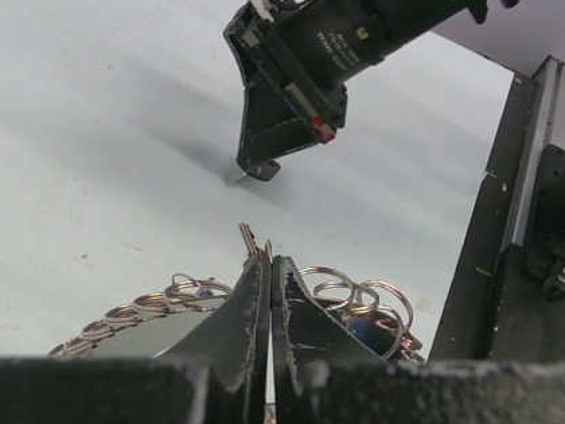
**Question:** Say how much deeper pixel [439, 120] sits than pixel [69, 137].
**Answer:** 14.8 cm.

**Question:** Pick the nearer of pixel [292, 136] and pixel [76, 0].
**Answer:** Pixel [292, 136].

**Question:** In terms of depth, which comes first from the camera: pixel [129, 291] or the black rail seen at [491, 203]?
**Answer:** Pixel [129, 291].

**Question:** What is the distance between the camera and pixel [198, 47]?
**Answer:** 54.8 cm.

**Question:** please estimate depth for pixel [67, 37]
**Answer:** 50.6 cm.

